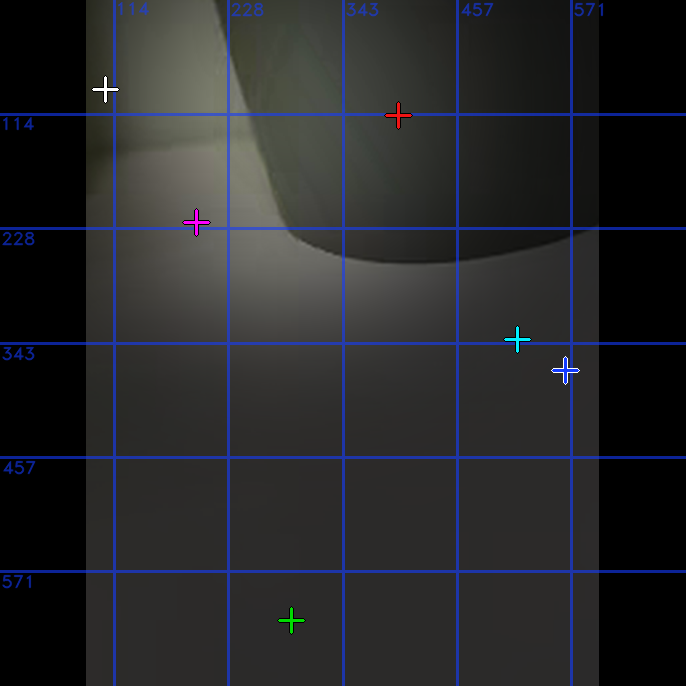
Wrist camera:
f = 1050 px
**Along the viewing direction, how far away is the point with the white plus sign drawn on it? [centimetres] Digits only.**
55.5

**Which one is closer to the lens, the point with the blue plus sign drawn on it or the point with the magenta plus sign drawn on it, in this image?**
point with the blue plus sign drawn on it

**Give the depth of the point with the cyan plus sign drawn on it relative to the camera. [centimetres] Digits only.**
33.9

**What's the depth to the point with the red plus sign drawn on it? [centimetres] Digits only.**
36.6

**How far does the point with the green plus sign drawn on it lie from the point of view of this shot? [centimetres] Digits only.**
24.5

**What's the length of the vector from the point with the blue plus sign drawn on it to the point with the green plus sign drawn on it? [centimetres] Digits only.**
12.3

